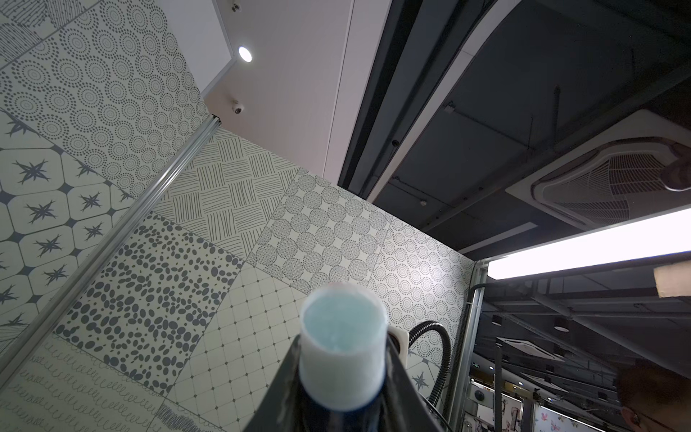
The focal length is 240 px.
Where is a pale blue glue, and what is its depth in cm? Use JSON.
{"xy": [342, 318], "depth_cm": 6.6}
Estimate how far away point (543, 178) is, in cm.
195.1
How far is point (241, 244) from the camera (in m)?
0.737
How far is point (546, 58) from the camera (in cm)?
192.2
